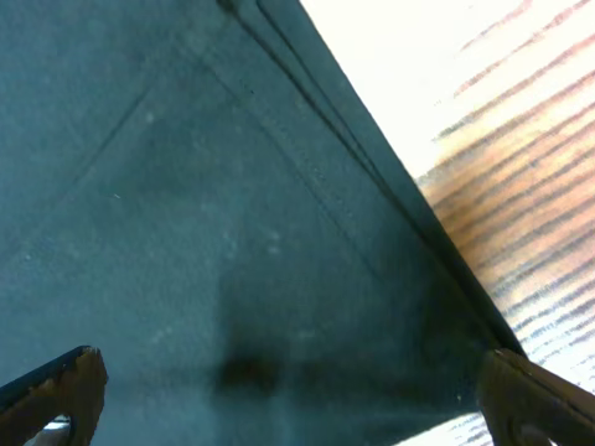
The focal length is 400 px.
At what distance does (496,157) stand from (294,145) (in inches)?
2.48

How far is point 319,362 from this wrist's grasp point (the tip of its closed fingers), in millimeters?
52

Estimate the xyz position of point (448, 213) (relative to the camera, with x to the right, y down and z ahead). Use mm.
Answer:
(47, -3, 127)

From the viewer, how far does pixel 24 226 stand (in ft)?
0.565

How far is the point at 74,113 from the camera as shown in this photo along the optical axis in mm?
158

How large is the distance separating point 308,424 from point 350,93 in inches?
4.66

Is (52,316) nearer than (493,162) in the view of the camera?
No

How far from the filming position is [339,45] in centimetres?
12.9

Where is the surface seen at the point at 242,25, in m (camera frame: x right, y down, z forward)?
(-0.019, -0.067, 0.136)

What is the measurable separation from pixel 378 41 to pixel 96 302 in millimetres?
148

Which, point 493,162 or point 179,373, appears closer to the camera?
point 493,162

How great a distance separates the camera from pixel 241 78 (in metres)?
0.138

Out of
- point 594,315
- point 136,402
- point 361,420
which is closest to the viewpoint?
point 594,315

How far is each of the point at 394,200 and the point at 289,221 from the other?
0.036 meters

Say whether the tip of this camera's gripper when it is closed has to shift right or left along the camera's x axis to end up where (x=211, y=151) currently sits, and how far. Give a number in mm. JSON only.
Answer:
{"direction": "left", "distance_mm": 29}

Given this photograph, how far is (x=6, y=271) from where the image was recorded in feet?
0.584

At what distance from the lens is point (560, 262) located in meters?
0.120

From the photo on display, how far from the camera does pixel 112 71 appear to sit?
0.151 meters

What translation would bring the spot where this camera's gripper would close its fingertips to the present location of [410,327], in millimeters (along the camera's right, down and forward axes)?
(39, 0, 39)

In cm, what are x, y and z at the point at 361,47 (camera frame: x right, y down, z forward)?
(2.0, -5.6, 12.7)

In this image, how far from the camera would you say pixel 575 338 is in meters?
0.122

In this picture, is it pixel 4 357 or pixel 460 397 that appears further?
pixel 4 357

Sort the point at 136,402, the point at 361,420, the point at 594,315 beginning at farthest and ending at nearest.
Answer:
the point at 136,402
the point at 361,420
the point at 594,315

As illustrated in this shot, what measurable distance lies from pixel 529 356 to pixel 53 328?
0.613 feet

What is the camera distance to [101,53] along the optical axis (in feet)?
0.498

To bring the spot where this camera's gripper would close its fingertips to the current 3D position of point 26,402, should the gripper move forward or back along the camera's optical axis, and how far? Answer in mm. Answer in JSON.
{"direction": "back", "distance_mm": 26}

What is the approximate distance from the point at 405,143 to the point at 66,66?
13.4cm
